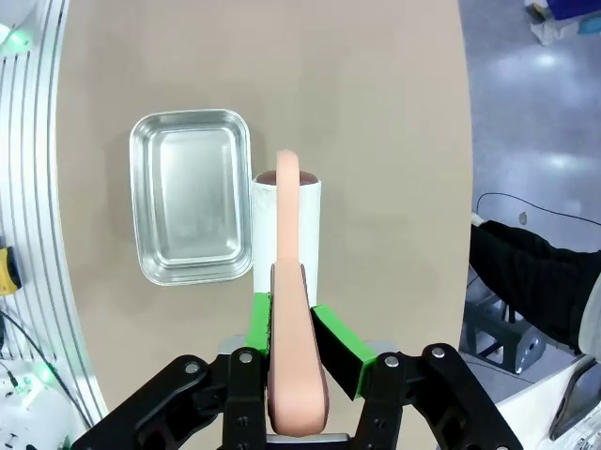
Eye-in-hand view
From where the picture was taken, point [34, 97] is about 42.9 cm away.
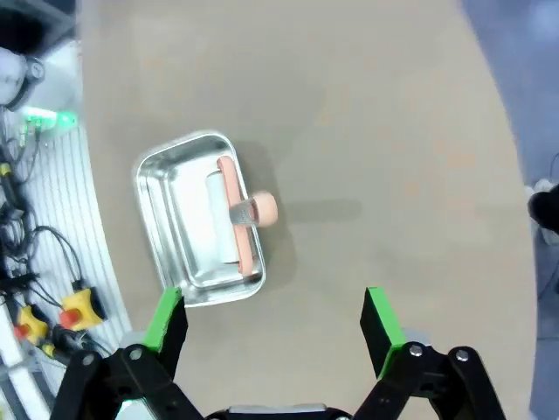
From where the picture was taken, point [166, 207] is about 39.2 cm away.
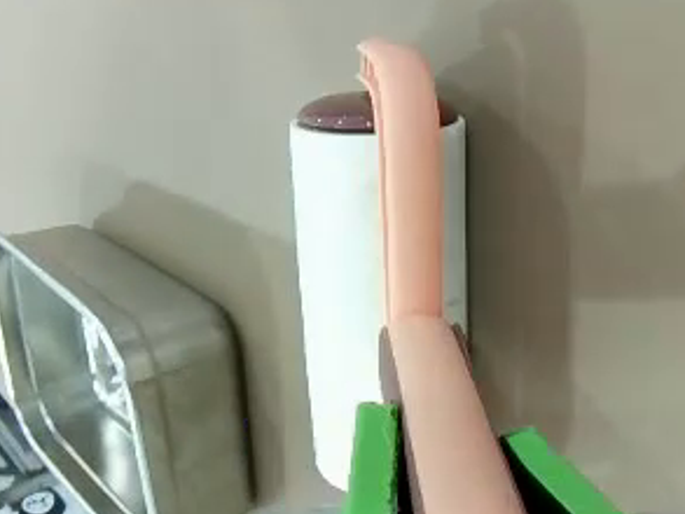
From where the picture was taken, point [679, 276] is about 18.3 cm away.
